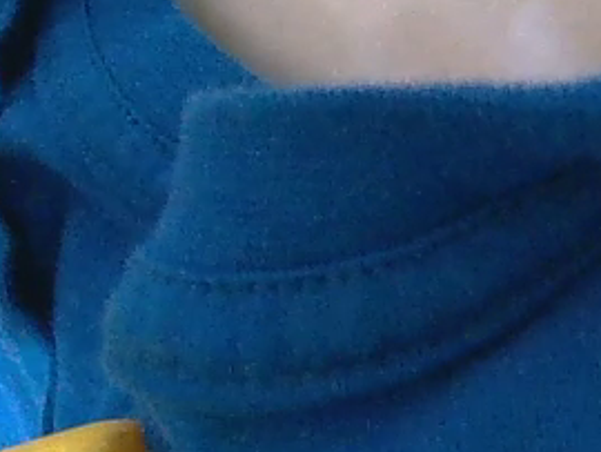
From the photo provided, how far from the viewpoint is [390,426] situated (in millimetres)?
80

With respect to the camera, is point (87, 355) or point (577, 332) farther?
point (87, 355)

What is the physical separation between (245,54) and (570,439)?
0.087 meters

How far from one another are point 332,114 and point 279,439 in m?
0.030

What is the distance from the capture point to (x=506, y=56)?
104mm

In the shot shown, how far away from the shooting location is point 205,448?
0.088 metres

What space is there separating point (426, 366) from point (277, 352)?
0.013 meters

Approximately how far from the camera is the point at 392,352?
0.261 feet

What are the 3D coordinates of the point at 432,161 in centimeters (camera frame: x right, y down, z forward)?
(1.2, -0.6, 7.6)

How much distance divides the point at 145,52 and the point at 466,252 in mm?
78

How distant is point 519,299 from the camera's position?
76 mm

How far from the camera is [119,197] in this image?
5.28 inches

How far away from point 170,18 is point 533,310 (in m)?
0.085

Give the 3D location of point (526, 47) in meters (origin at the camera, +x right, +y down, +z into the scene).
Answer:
(0.027, -0.021, 0.101)

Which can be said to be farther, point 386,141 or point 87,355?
point 87,355

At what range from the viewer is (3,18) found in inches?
5.73

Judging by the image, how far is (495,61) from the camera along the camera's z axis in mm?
105

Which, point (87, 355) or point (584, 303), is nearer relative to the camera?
point (584, 303)

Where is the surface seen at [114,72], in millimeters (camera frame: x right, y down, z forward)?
(-28, -24, 139)

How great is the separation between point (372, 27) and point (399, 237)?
49 millimetres

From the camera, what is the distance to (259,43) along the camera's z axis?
0.452 ft
